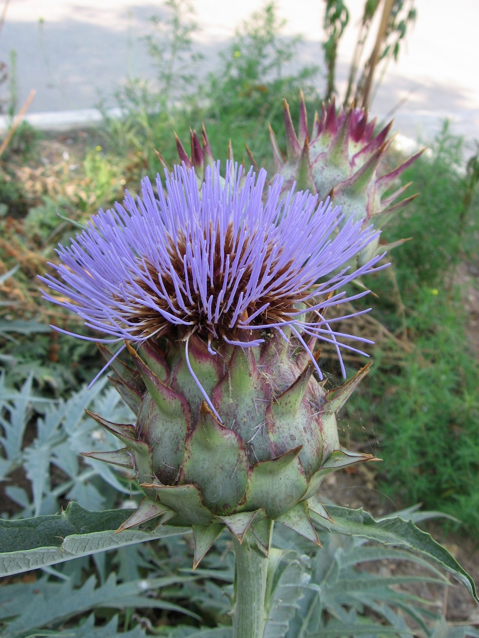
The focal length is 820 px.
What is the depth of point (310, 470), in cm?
25.6
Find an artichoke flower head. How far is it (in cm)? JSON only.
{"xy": [221, 344], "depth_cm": 26.2}
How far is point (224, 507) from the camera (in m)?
0.248
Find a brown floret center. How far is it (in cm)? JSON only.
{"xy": [197, 305], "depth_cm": 26.4}
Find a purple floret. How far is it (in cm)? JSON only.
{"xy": [211, 262], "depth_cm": 26.0}
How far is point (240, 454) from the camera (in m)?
0.250
